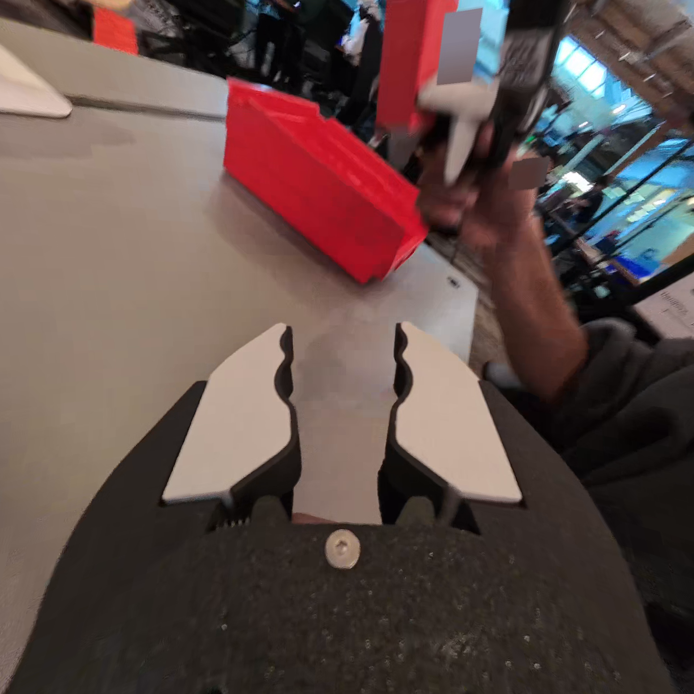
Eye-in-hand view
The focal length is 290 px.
Prompt: Please tell me the depth of the surface at (28, 394) as seen from the camera. Use cm. Number only.
Response: 16.2

Prompt: Please tell me the depth of the red bin at (315, 180) as seen from the camera. Use cm. Number only.
Response: 35.9

Prompt: Please tell me the depth of the grey table at (112, 263) as seen from the camera. Use cm. Number only.
Response: 23.8

Prompt: Please tell me the depth of the surface at (317, 65) as seen from the camera. Use cm. Number only.
Response: 296.6

